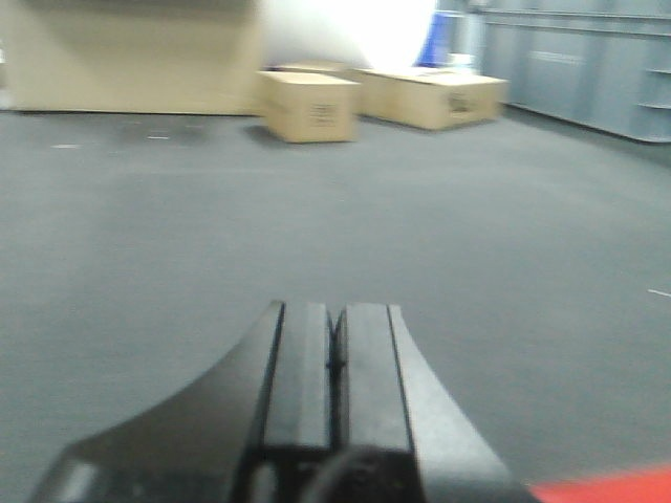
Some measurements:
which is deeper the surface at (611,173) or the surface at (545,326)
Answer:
The surface at (611,173) is more distant.
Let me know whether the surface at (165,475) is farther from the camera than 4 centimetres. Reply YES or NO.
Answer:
YES
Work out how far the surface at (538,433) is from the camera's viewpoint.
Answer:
About 27.9 centimetres from the camera.
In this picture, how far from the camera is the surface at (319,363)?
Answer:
Maybe 9.6 centimetres.
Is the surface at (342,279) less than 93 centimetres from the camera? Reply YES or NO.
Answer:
YES
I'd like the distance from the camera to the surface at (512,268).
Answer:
Somewhere near 46.0 centimetres.
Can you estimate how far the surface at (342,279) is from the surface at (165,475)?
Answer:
It comes to 36.4 centimetres.
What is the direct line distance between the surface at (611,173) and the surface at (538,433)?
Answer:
I'd say 60.9 centimetres.
